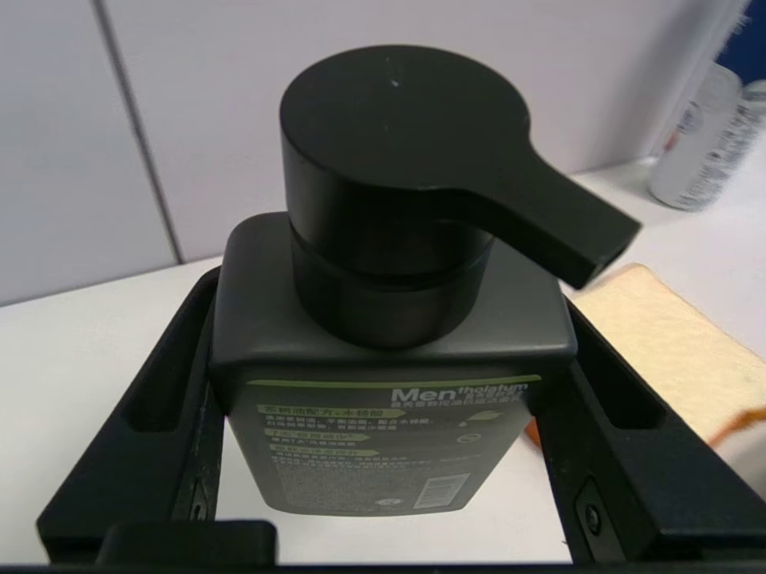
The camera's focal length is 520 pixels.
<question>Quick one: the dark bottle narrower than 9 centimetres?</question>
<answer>yes</answer>
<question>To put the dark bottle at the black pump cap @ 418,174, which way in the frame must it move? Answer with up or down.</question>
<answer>up</answer>
